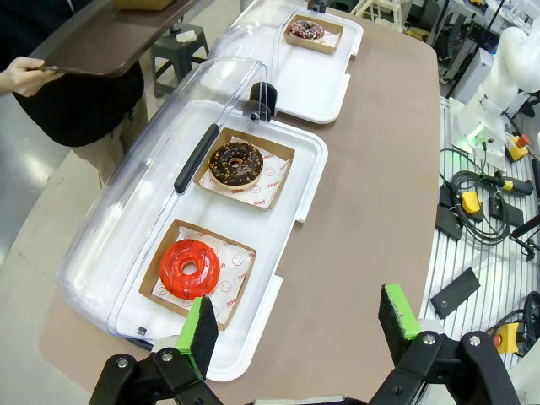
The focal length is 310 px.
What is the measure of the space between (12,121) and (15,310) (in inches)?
49.04

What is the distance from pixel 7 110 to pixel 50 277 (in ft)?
4.385

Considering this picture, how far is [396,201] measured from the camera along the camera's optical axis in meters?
0.602

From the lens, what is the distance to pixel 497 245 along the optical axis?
2.204 ft

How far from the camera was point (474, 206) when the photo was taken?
0.661 m

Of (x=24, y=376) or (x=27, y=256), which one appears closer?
(x=24, y=376)

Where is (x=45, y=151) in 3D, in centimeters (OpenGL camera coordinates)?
(-124.4, 32.8, -141.5)

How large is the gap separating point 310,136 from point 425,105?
0.439 metres

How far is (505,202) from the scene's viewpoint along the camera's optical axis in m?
0.679

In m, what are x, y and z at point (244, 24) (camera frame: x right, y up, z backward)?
(-0.054, 0.522, -0.759)

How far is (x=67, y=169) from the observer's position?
4.572 feet

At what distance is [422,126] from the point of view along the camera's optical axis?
0.711 meters

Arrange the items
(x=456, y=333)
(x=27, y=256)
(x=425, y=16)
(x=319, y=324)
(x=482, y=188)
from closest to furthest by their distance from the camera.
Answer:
(x=319, y=324)
(x=456, y=333)
(x=482, y=188)
(x=27, y=256)
(x=425, y=16)

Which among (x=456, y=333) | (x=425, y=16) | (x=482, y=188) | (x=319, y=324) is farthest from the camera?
(x=425, y=16)

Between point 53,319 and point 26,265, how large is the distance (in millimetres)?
1083

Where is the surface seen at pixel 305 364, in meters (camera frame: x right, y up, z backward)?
(0.064, -0.240, -0.427)

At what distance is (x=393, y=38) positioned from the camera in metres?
0.896

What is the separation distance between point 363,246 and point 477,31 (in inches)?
77.07

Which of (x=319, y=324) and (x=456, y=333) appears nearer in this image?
(x=319, y=324)

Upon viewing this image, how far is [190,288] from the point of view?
421 millimetres

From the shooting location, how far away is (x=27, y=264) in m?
1.139

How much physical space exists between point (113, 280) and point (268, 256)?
25.0cm

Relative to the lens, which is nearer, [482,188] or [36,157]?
[482,188]
